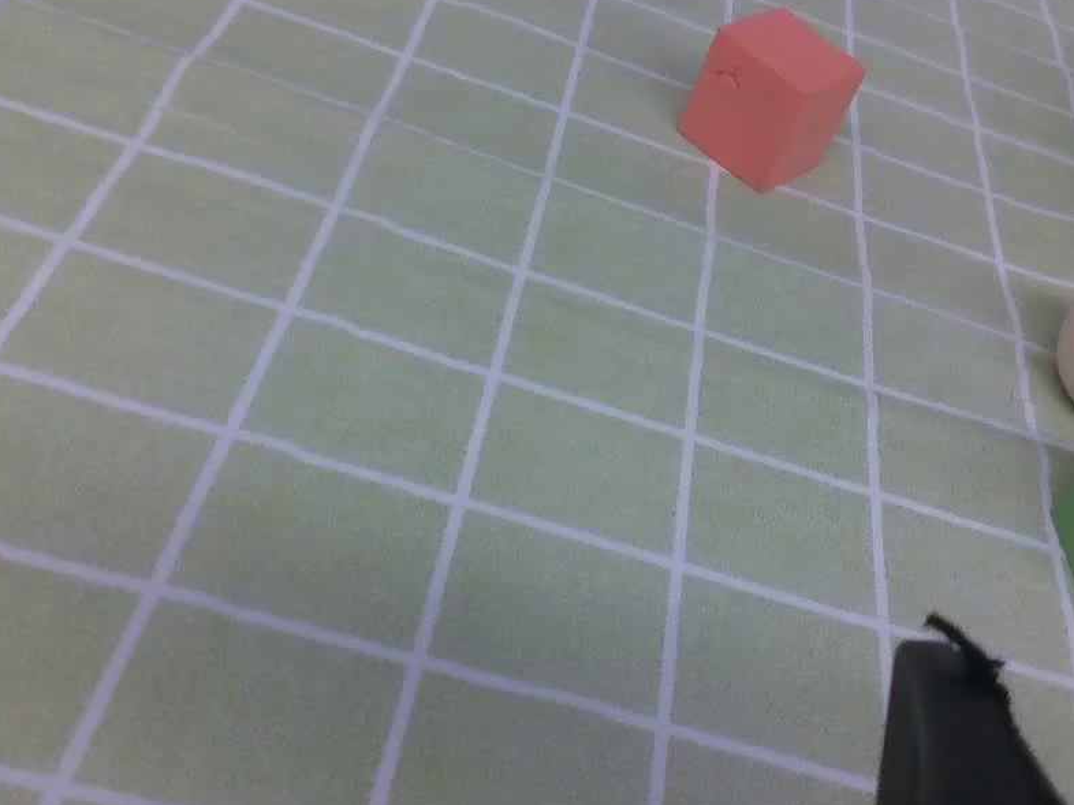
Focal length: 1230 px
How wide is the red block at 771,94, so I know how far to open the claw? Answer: About 4.7 cm.
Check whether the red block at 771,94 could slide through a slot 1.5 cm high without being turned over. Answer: No.
